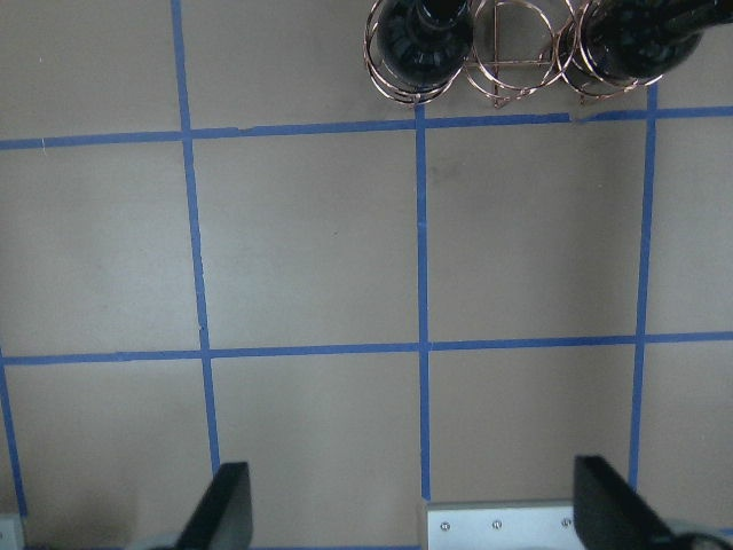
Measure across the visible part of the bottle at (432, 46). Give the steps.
Physical span: about 6.7 cm
Endpoints: (378, 46), (470, 46)
Span in the image = 470 - 378 = 92 px
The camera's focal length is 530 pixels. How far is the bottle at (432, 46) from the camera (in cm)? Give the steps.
Distance from the camera = focal length * physical span / span in the image = 530 * 6.7 / 92 = 38.6 cm
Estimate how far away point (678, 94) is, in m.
0.536
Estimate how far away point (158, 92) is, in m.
0.546
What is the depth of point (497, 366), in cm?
59.0
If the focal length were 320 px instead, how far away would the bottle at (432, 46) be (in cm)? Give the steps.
Distance from the camera = focal length * physical span / span in the image = 320 * 6.7 / 92 = 23.3 cm
